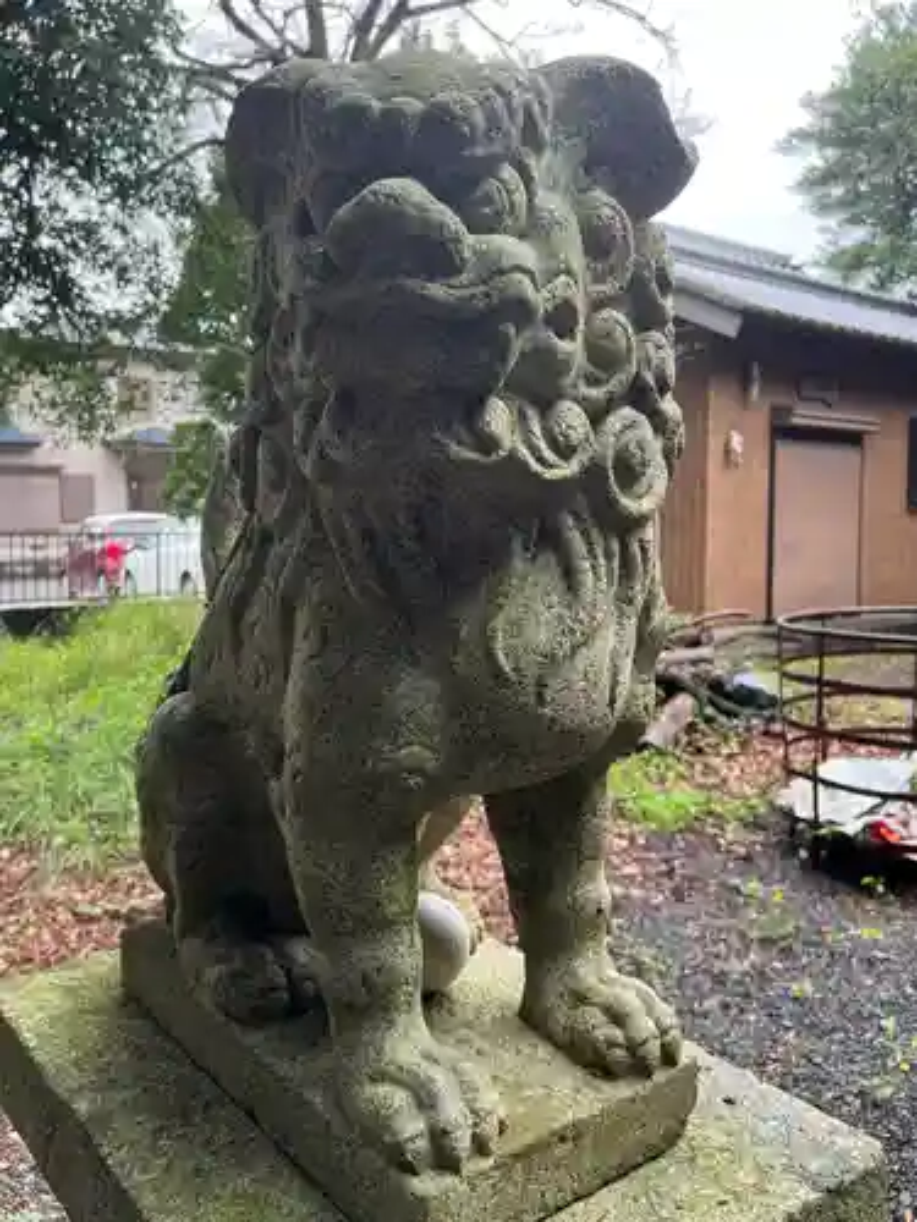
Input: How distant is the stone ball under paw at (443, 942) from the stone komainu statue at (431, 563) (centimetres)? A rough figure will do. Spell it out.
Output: thirty-seven centimetres
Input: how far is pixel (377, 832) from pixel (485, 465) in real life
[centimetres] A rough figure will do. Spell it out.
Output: twenty-seven centimetres
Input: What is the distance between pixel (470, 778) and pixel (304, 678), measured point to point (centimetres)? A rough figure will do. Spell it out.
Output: thirteen centimetres
